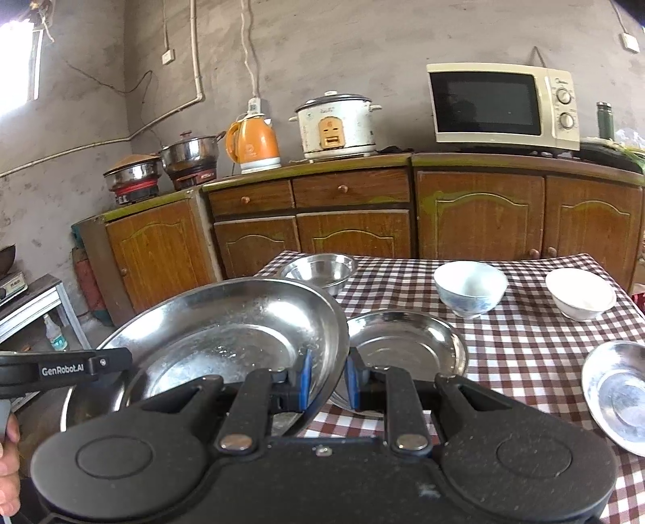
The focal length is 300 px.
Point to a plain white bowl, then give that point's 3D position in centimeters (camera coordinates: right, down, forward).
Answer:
(581, 294), at (49.4, 2.4, 41.7)

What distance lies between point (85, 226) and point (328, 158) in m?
1.160

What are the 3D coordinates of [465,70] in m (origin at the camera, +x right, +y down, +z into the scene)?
(0.396, -0.594, 0.613)

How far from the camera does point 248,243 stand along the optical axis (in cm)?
107.4

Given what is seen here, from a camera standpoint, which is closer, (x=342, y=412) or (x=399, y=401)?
(x=399, y=401)

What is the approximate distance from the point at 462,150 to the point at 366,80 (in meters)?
0.603

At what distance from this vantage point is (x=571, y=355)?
1.059 feet

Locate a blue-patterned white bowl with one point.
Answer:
(470, 288)

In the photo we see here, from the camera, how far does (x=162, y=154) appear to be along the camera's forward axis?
1.128 metres

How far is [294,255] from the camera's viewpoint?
0.840 m

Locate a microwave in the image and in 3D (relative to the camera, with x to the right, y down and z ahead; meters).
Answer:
(500, 107), at (0.494, -0.490, 0.624)

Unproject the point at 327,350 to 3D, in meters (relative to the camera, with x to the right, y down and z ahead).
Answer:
(0.002, 0.036, 0.155)

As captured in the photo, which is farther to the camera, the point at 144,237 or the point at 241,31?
the point at 241,31

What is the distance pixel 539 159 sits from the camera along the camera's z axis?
1.923 ft

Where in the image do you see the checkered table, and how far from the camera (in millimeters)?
[524,347], 371 millimeters

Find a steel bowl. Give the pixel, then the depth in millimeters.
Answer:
(321,270), 654 millimeters

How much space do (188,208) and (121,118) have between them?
1.457 m

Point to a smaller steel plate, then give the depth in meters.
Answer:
(407,351), 0.415 meters

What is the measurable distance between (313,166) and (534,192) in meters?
0.644

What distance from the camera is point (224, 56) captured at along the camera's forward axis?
4.011ft

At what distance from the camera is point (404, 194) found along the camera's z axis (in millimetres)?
800

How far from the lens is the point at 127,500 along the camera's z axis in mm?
33

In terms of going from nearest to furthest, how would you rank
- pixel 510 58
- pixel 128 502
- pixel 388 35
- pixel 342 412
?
1. pixel 128 502
2. pixel 342 412
3. pixel 510 58
4. pixel 388 35
